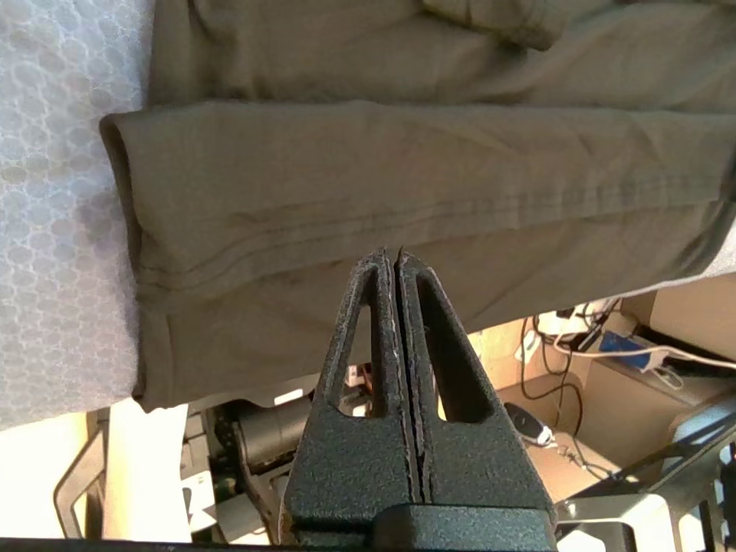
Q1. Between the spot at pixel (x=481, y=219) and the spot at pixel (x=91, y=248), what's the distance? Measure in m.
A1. Somewhere around 0.182 m.

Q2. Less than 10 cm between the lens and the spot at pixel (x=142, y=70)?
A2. No.

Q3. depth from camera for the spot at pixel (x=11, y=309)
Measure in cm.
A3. Around 16.8 cm.

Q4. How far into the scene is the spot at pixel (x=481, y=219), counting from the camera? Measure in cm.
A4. Estimated at 26.2 cm.

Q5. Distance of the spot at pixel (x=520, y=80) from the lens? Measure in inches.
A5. Roughly 10.0 in.

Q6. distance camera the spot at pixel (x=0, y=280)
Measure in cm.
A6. 16.0 cm or so.

